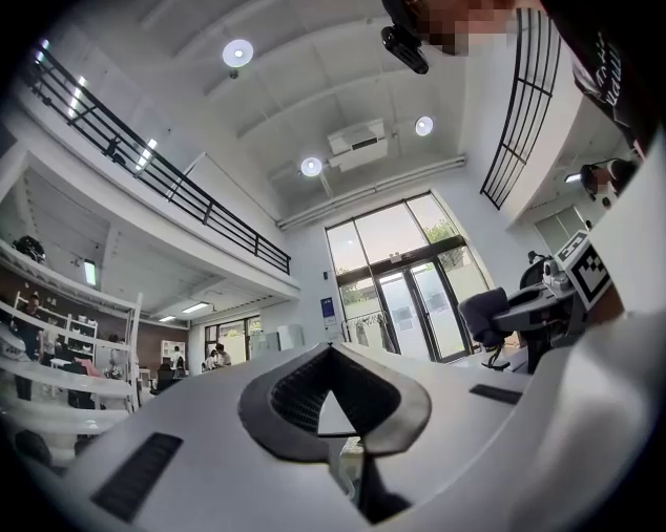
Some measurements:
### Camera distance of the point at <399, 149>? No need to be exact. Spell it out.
four hundred one centimetres

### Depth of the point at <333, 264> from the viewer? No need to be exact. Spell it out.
four hundred eleven centimetres

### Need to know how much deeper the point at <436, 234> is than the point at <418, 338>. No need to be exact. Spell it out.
sixty-two centimetres

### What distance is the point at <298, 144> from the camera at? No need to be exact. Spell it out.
three hundred fifty-five centimetres

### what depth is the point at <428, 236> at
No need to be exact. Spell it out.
three hundred sixty-three centimetres

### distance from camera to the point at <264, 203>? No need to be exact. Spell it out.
three hundred ninety-two centimetres

